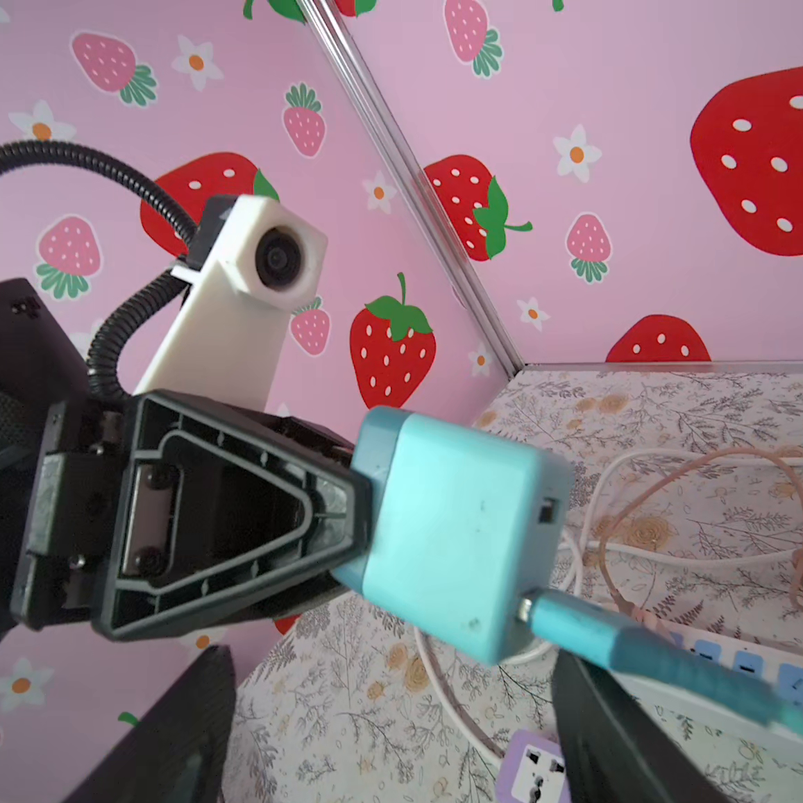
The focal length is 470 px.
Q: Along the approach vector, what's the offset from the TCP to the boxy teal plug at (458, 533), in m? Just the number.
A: 0.01
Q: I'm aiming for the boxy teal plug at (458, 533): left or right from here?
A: right
